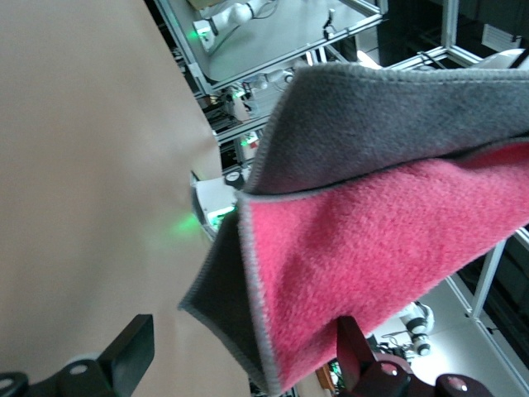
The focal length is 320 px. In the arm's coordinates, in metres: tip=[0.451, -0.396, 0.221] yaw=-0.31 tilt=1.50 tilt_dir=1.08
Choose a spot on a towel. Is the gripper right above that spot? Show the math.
Towel: at (359, 247)
Going straight down, the gripper lands at: (247, 323)
Error right in the picture ≈ -0.019 m, after correcting for the viewing angle (in raw pixels, the point is right of the landing spot)
Error up in the picture ≈ -0.003 m
Picture right, in the arm's axes = (cos(yaw), sin(yaw)) = (cos(-0.31), sin(-0.31)) = (0.952, -0.305)
Picture up, in the arm's axes = (-sin(yaw), cos(yaw)) = (0.305, 0.952)
Move = error right * picture right + error up * picture up = -0.019 * (0.952, -0.305) + (-0.003) * (0.305, 0.952) = (-0.019, 0.003) m
Target = tip + move = (0.451, -0.396) + (-0.019, 0.003) = (0.432, -0.393) m
Distance to move = sqrt((-0.019)^2 + 0.003^2) = 0.019 m
Lined up (within 0.02 m)? 0.019 < 0.02, so yes
